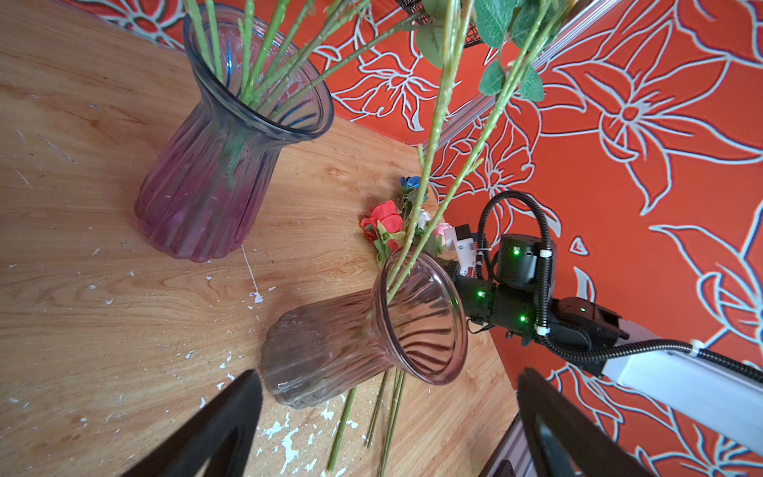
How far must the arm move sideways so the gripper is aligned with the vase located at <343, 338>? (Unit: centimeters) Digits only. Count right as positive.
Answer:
-3.5
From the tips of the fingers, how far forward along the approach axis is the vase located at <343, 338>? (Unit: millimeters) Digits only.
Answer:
100
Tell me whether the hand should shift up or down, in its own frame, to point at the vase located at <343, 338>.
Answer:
down
